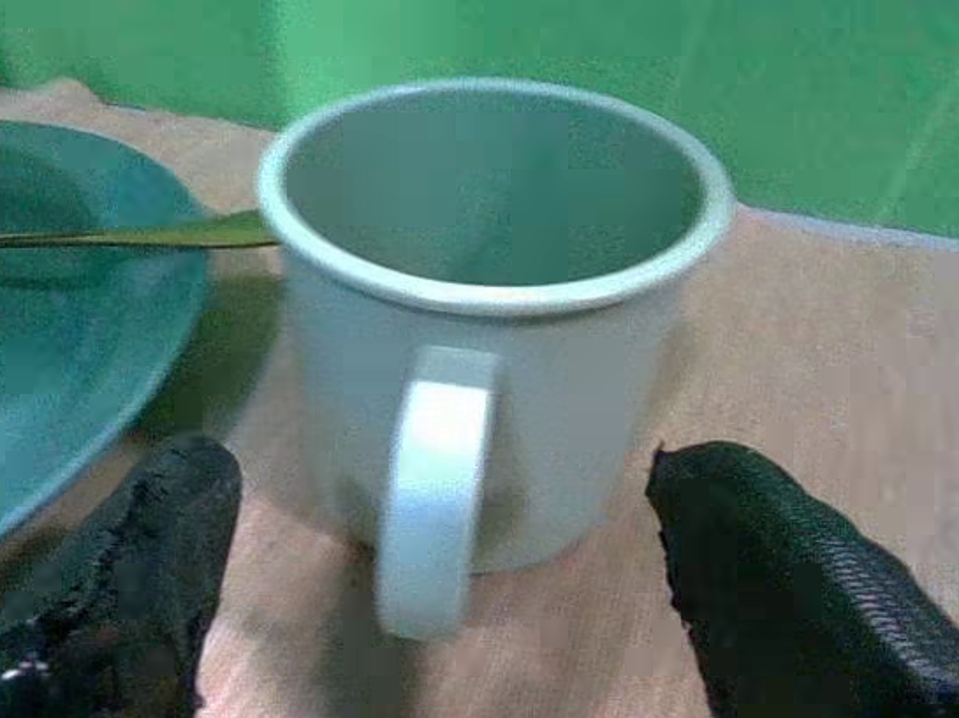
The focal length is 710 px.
The mug at 491,238 stays put; to reach it, must the handle at 440,440 move farther from the camera or closer to it?
=> farther
Is the round teal plate at 2,379 supposed to come closer to the camera or go farther from the camera to get to the handle at 440,440?
=> closer
Moving the round teal plate at 2,379 horizontally to reach the handle at 440,440: right or left?
=> right
From the camera's view, to reach the mug at 491,238, which way must the round teal plate at 2,379 travel horizontally?
=> right
At a 3 centimeters opening, is the handle at 440,440 too wide for the gripper fingers? Reply YES or NO.
=> NO
The round teal plate at 2,379 doesn't move. Which direction in the frame, up or down, does the mug at 491,238 have to travel to reach it?
=> down
Vertically in the image, from the handle at 440,440 to the mug at 491,238: up or down?
=> up
